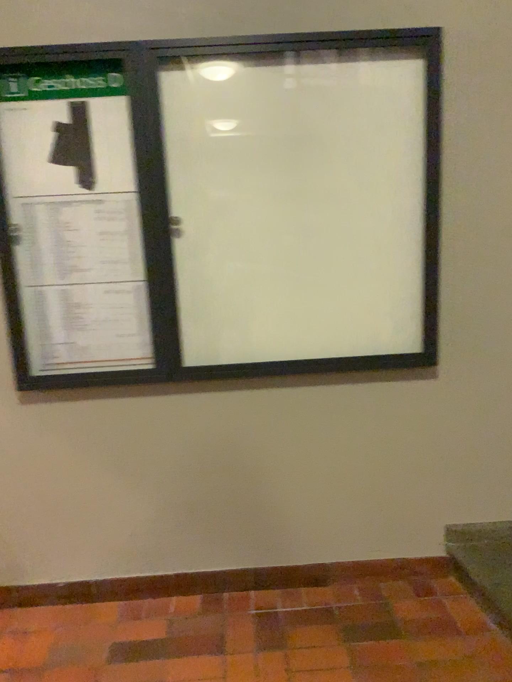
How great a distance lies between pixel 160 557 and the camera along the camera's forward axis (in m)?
2.21

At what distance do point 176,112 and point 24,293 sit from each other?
2.68 feet

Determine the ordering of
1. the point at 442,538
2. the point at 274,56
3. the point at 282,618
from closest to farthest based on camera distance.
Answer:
1. the point at 274,56
2. the point at 282,618
3. the point at 442,538

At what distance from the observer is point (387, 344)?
209 cm

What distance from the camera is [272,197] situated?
1965 mm

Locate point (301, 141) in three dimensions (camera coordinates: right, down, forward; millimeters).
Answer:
(158, -657, 1937)

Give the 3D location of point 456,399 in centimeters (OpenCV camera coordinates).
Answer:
(76, 25, 214)

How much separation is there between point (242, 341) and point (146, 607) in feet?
3.55

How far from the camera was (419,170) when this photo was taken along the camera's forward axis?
1968 millimetres

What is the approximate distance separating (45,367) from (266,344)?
0.80 meters

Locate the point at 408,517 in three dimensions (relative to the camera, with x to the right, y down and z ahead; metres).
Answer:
(0.60, 0.72, 2.22)

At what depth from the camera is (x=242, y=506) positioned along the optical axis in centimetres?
219

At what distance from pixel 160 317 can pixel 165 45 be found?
899mm

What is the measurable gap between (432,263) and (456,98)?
0.56 metres

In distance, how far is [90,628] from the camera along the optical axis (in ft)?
6.76

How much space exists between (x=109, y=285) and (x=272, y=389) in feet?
2.28

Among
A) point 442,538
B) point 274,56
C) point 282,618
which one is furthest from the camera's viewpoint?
point 442,538

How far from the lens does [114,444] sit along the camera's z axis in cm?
212

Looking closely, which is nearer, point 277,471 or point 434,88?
point 434,88

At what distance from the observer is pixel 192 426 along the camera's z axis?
2113mm

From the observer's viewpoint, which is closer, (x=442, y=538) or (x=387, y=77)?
(x=387, y=77)

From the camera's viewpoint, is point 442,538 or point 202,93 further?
point 442,538

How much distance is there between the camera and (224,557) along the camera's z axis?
2.23 meters
